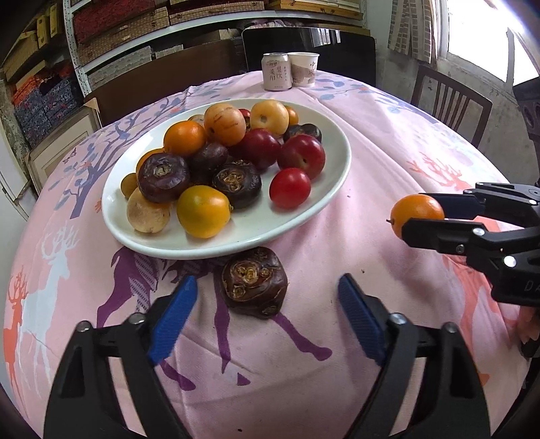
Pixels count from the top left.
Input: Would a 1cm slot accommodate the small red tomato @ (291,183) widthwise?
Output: No.
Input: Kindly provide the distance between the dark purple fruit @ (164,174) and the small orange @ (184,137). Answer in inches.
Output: I get 1.5in.
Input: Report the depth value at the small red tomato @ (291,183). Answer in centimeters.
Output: Close to 14.5cm.
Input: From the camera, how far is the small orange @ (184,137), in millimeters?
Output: Around 149mm.
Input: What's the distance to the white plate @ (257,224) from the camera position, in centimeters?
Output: Roughly 15.7cm from the viewpoint.
